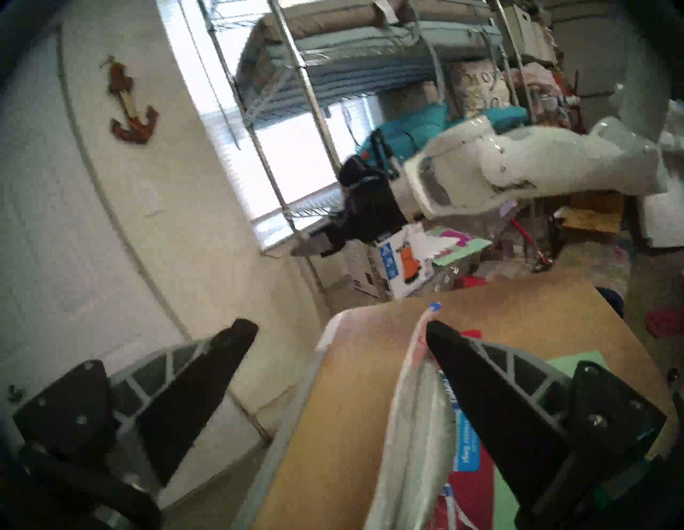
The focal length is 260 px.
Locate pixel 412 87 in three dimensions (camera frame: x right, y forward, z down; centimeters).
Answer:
(41.6, 140.3, -102.0)

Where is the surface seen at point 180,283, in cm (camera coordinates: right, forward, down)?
(-57.3, 88.5, 7.2)

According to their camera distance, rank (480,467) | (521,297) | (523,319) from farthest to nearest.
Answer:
1. (521,297)
2. (523,319)
3. (480,467)

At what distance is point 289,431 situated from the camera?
0.328 metres

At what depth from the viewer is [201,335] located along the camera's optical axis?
94.5cm

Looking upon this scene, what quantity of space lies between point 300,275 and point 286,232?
19.8 cm

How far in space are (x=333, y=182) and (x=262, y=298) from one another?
0.665 meters

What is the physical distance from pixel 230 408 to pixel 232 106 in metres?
1.259

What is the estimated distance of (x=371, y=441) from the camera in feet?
0.932

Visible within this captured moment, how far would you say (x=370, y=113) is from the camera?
1352 mm

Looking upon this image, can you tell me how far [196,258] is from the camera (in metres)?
0.904

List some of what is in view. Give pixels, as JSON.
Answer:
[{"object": "zipper", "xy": [436, 306]}]

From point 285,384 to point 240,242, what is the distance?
0.672 meters

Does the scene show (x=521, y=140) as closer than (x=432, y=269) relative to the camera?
Yes

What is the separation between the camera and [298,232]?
1.036 m

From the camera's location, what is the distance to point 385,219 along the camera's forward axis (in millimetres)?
330

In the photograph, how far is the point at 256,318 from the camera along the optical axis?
1.051 m

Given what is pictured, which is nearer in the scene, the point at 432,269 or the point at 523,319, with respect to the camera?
the point at 523,319
